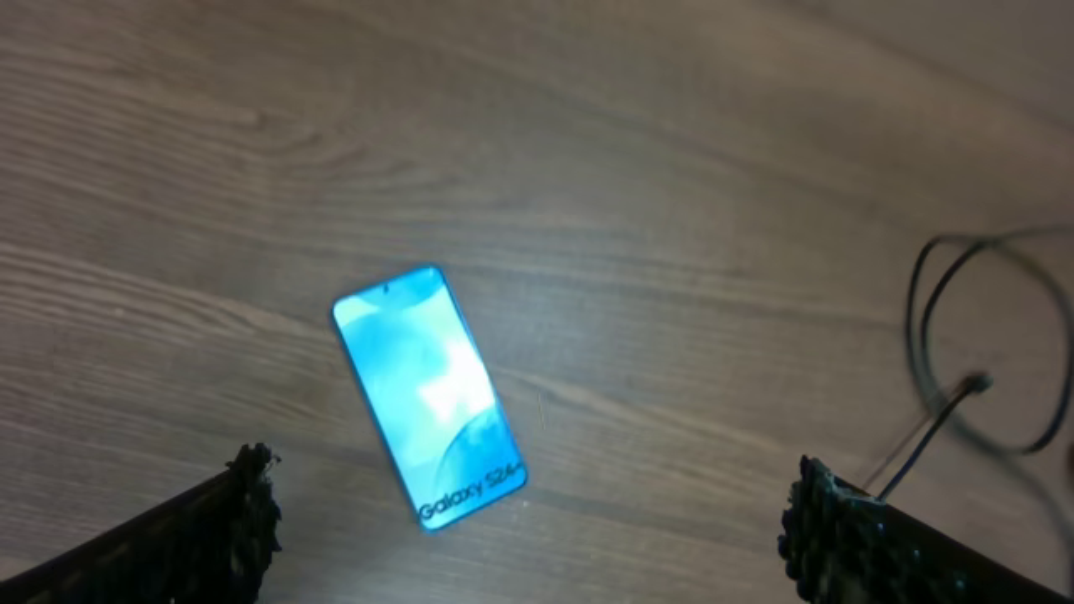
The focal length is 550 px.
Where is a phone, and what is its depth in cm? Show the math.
Position in the image: (400, 324)
Opposite edges: (382, 284), (479, 507)
Apparent size = sqrt((479 - 382)^2 + (507 - 284)^2) = 243 px
Real size: about 15.5 cm
Distance from the camera = focal length * real size / apparent size = 550 * 15.5 / 243 = 35.1 cm
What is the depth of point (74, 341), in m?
0.310
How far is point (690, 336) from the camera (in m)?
0.408
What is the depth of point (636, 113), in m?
0.423
